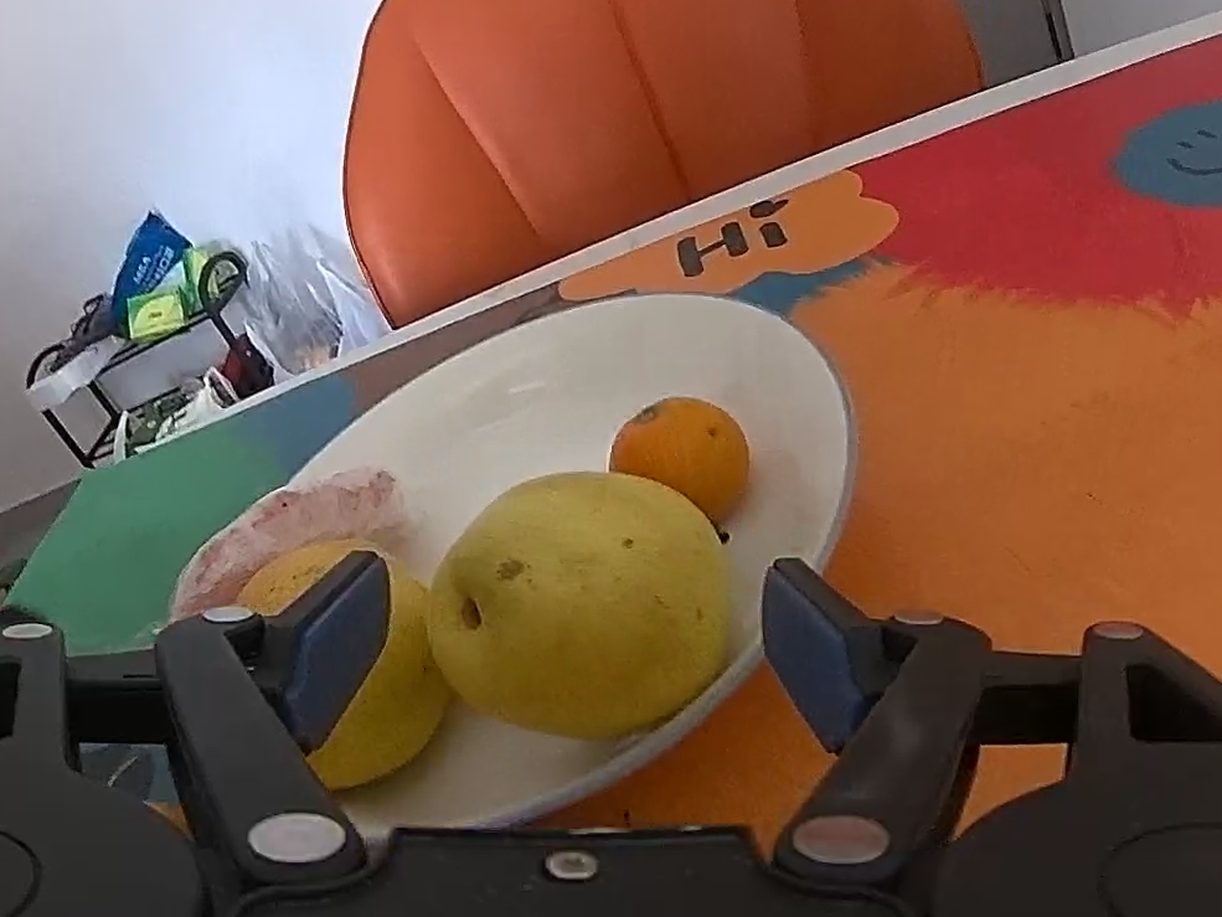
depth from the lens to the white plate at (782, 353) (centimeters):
25.5
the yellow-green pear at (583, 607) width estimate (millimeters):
66
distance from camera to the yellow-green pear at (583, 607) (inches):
6.9
